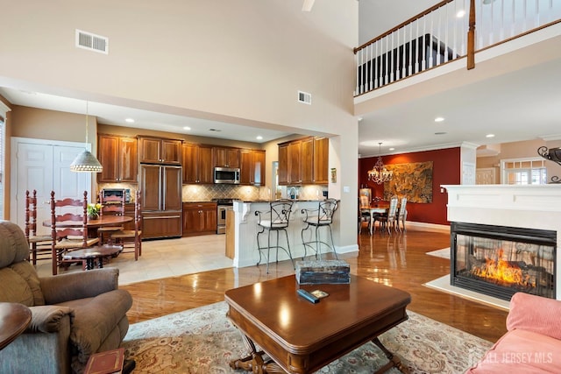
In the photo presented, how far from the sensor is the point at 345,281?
6.72 ft

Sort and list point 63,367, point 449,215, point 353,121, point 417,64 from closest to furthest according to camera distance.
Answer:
point 63,367, point 449,215, point 417,64, point 353,121

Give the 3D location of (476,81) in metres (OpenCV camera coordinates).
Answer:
(2.64, -1.42, 3.53)

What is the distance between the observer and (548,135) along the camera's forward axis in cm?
650

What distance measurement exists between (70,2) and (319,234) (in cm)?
480

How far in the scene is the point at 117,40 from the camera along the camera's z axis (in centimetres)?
303

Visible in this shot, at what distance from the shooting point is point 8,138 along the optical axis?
15.3ft

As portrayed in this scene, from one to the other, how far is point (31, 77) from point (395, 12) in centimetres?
678

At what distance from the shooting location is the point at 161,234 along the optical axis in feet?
21.1

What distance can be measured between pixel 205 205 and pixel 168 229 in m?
1.12

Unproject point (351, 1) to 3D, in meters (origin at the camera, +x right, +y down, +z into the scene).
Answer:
(1.41, -3.71, 5.23)

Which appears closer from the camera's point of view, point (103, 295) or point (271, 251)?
point (103, 295)

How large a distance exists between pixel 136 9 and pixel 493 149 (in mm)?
11466

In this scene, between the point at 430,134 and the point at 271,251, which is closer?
the point at 271,251

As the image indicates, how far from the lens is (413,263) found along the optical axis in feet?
14.5

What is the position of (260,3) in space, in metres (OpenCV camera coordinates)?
(-0.31, -2.91, 4.14)

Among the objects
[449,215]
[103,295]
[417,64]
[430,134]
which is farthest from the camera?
[430,134]

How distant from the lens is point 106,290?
1935mm

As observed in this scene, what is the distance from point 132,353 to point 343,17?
6.02m

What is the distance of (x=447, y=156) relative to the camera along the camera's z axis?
8.12 m

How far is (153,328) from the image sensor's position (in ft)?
7.59

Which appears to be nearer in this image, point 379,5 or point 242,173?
point 379,5

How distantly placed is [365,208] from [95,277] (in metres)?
6.57
